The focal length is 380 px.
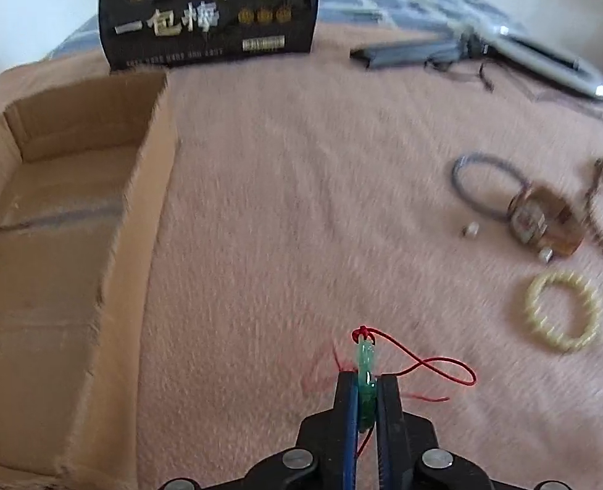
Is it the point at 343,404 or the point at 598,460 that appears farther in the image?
the point at 598,460

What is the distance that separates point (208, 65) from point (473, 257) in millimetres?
336

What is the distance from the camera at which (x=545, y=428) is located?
0.495ft

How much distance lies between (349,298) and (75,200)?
20.4cm

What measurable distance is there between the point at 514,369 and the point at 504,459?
5.1 cm

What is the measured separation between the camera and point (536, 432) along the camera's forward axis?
0.15 metres

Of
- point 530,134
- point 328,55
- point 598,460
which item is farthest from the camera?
point 328,55

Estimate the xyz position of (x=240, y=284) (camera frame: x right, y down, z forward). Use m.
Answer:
(-0.033, 0.021, 0.205)

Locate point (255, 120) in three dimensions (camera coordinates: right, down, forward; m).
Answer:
(-0.040, -0.105, 0.307)

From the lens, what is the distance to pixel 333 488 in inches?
2.62

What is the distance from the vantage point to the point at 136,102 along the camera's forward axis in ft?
0.84

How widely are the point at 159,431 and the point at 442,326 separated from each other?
0.507 ft

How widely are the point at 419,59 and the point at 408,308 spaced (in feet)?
1.10

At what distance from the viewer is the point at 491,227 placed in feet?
0.79

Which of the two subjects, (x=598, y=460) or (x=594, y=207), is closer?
(x=598, y=460)

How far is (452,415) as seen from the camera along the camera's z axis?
15.9 centimetres

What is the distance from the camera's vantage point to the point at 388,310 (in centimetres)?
19.6

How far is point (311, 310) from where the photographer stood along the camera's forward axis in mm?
196

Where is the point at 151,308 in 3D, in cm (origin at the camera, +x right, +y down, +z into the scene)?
(-8.2, 3.2, 19.4)

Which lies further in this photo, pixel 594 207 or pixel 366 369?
pixel 594 207

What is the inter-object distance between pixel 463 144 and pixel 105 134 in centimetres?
29.8

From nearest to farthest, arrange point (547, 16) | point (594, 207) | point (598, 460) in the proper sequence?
point (598, 460)
point (594, 207)
point (547, 16)

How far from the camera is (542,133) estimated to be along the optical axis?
1.093ft
